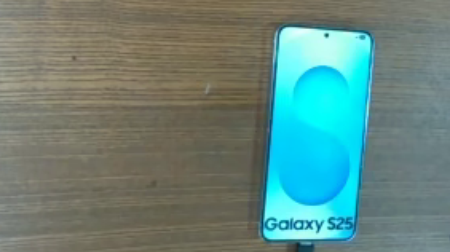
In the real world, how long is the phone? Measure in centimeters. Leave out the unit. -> 15
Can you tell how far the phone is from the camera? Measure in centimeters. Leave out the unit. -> 35
